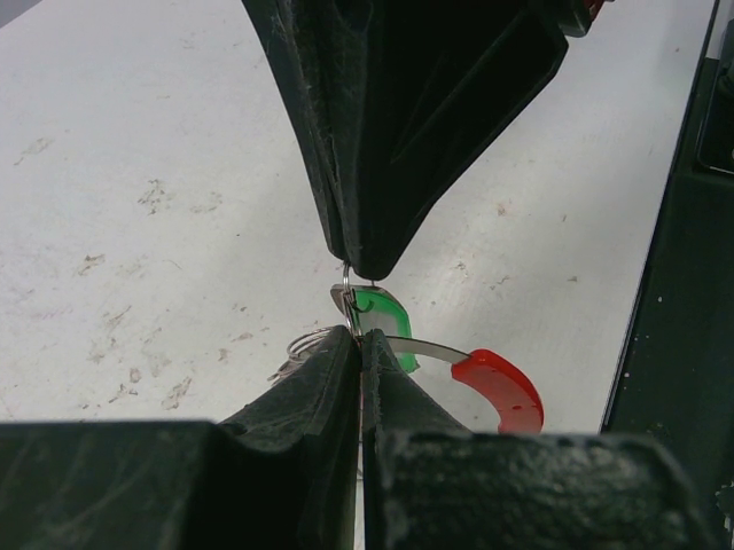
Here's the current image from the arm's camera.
What is the distance between the camera and the bright green plastic tag located at 387,313 in meters?
Answer:
0.159
How far does the spot at pixel 585,225 lie from the point of view of this shot in meters?
Answer:
0.335
Depth ordering question: the curved red segment located at 496,384 in front of the spot at pixel 23,154 relative to the camera? Write 1 for yes and 0 for no.
Answer:
1
